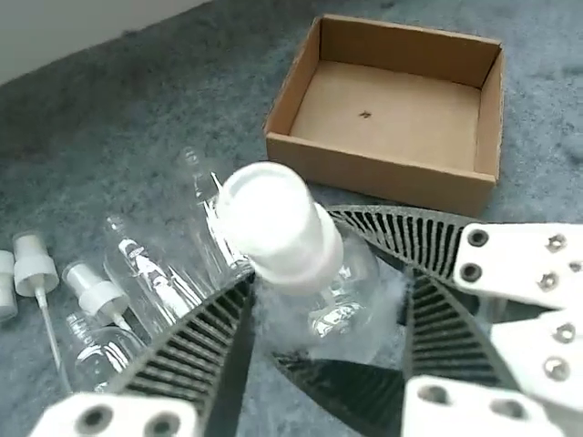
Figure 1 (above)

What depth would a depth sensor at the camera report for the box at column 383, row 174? roughly 27.9 centimeters
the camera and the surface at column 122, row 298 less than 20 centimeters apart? no
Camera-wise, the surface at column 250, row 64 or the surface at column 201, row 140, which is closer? the surface at column 201, row 140
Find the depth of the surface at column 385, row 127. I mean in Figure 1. roughly 33.7 centimeters
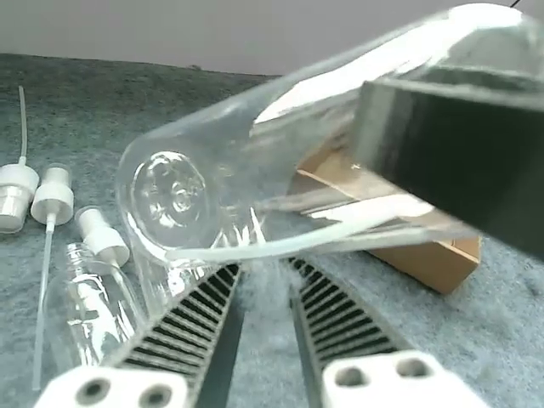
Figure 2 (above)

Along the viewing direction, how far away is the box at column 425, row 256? roughly 28.9 centimeters
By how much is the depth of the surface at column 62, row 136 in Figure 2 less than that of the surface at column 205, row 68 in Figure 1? 7.6 centimeters
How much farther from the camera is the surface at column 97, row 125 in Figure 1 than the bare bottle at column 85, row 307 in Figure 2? 13.6 centimeters
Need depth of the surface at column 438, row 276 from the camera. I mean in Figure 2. roughly 29.3 centimeters
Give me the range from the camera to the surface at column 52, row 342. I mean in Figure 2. roughly 19.4 centimeters
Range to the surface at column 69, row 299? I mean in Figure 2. roughly 21.3 centimeters
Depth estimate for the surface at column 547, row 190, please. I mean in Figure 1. roughly 29.8 centimeters
